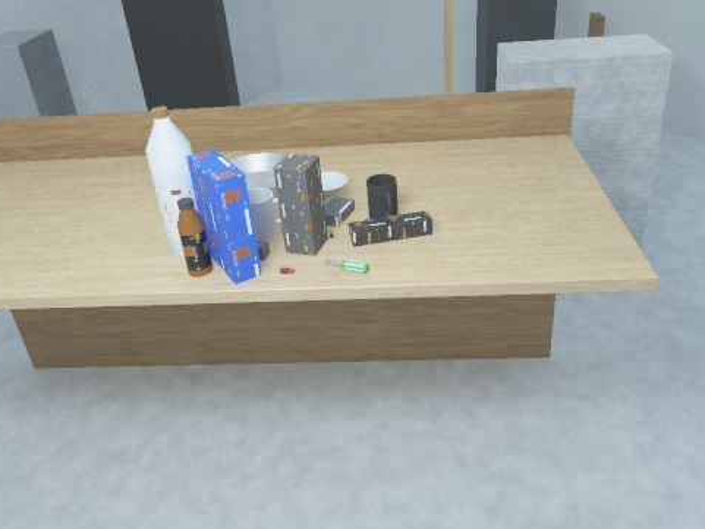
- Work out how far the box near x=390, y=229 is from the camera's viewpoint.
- roughly 1.35 m
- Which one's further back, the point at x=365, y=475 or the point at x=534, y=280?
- the point at x=365, y=475
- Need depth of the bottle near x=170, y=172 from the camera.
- roughly 1.28 m
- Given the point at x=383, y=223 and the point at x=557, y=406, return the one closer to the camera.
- the point at x=383, y=223
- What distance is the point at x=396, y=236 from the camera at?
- roughly 1.37 m
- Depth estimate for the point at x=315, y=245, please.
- roughly 1.33 m
